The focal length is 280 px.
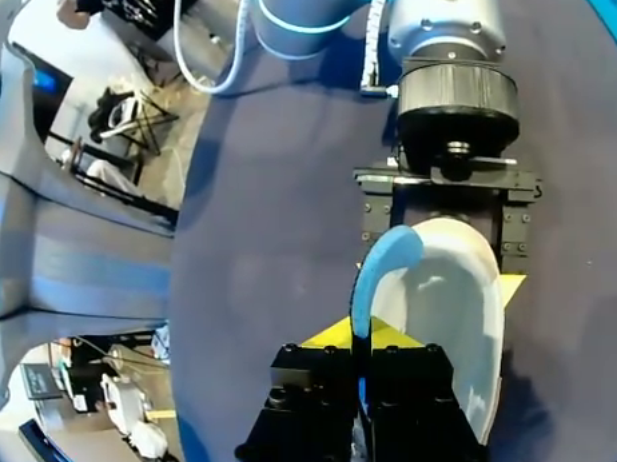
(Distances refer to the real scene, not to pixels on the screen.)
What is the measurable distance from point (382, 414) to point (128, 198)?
1186mm

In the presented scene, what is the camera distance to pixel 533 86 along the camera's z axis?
0.632 feet

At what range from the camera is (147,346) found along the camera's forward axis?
39.92 inches

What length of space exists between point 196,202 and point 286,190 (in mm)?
152

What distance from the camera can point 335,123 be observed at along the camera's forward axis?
294 millimetres

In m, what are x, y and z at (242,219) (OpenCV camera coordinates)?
(-0.079, -0.013, 0.327)

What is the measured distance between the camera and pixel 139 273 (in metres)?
0.591

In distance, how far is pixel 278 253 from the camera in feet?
0.962

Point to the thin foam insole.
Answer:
(378, 267)

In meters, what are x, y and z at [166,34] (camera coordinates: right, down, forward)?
(-0.680, -0.823, 0.895)

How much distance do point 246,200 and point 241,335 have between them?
15.6cm

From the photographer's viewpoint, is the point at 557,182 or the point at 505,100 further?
the point at 557,182

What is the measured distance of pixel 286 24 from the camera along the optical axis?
21.2 centimetres

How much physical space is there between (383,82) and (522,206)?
20.9 cm

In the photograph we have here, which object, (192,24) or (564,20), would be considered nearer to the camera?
(564,20)

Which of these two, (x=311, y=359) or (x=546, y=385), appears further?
(x=546, y=385)

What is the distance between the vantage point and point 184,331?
345 mm

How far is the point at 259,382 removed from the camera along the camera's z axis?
0.277 m
